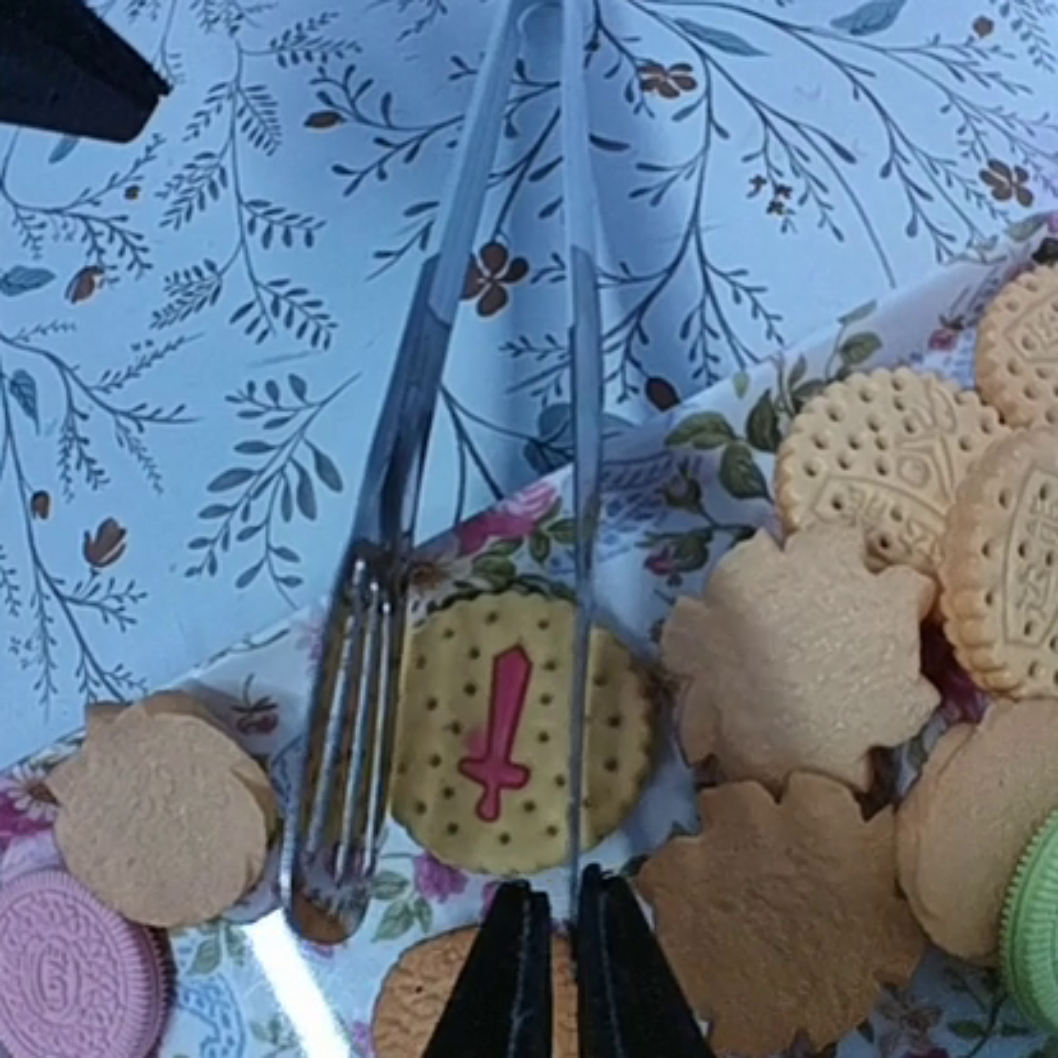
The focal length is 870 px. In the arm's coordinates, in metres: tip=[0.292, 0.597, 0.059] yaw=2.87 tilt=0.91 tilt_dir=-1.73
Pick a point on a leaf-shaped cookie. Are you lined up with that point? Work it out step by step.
Leaf-shaped cookie: pixel (793, 660)
Where the gripper would land if it went straight down: (600, 897)
Offset right in the image ≈ 0.032 m
Offset up in the image ≈ 0.035 m
Image right, in the arm's axes = (cos(yaw), sin(yaw)) = (cos(2.87), sin(2.87)) = (-0.963, 0.268)
Image up, in the arm's axes = (-sin(yaw), cos(yaw)) = (-0.268, -0.963)
Move = offset right × image right + offset up × image up = 0.032 × (-0.963, 0.268) + 0.035 × (-0.268, -0.963) = (-0.040, -0.025) m
New position = tip + move = (0.292, 0.597) + (-0.040, -0.025) = (0.252, 0.572) m
Length of the move = √((-0.040)² + (-0.025)²) = 0.047 m
Lined up (within 0.02 m)? 0.047 ≥ 0.02, so no
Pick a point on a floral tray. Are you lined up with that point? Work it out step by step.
Floral tray: pixel (272, 1008)
Where the gripper would land if it went straight down: (600, 897)
Offset right in the image ≈ -0.058 m
Offset up in the image ≈ -0.022 m
Image right, in the arm's axes = (cos(yaw), sin(yaw)) = (cos(2.87), sin(2.87)) = (-0.963, 0.268)
Image up, in the arm's axes = (-sin(yaw), cos(yaw)) = (-0.268, -0.963)
Move = offset right × image right + offset up × image up = -0.058 × (-0.963, 0.268) + (-0.022) × (-0.268, -0.963) = (0.062, 0.006) m
New position = tip + move = (0.292, 0.597) + (0.062, 0.006) = (0.354, 0.603) m
Length of the move = √(0.062² + 0.006²) = 0.062 m
Lined up (within 0.02 m)? 0.062 ≥ 0.02, so no
